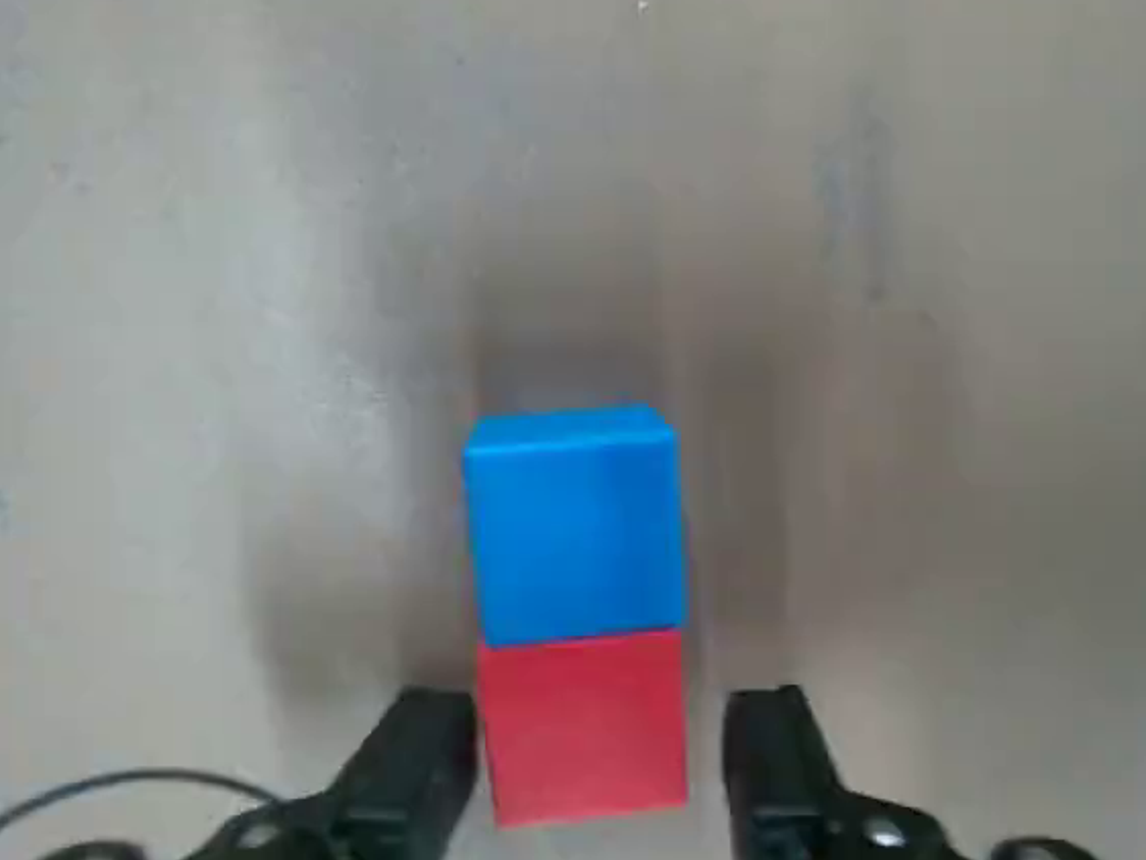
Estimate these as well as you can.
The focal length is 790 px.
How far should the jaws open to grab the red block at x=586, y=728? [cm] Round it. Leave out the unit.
3

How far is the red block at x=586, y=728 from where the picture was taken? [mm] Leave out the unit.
137

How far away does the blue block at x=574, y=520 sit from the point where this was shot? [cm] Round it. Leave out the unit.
13

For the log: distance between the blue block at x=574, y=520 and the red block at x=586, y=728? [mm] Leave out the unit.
38

